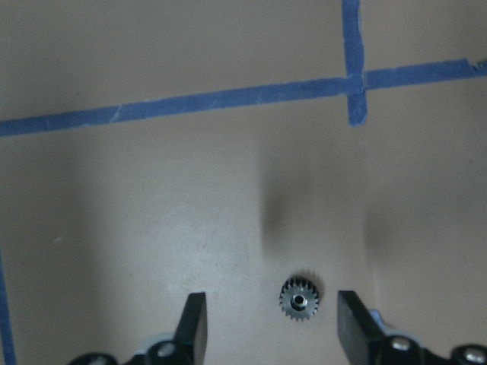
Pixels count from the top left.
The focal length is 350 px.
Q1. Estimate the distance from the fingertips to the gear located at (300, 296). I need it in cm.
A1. 4.6cm from the fingertips.

